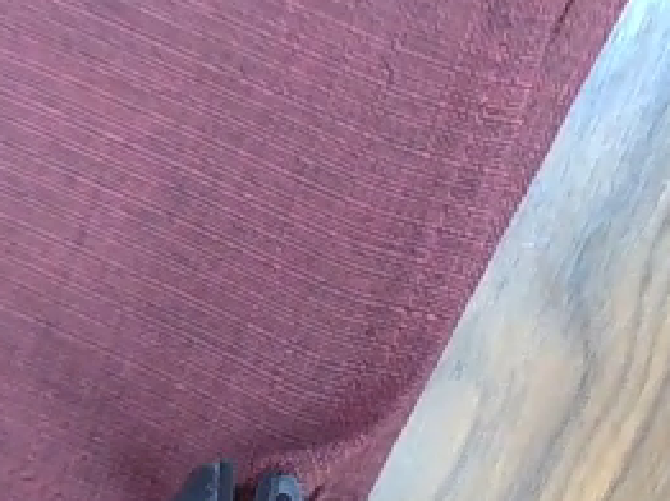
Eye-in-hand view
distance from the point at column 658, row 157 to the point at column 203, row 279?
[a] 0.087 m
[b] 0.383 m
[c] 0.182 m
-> a
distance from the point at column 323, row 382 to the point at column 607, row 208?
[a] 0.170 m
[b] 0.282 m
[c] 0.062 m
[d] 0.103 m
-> c
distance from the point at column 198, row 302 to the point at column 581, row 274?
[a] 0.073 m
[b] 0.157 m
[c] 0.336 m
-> a
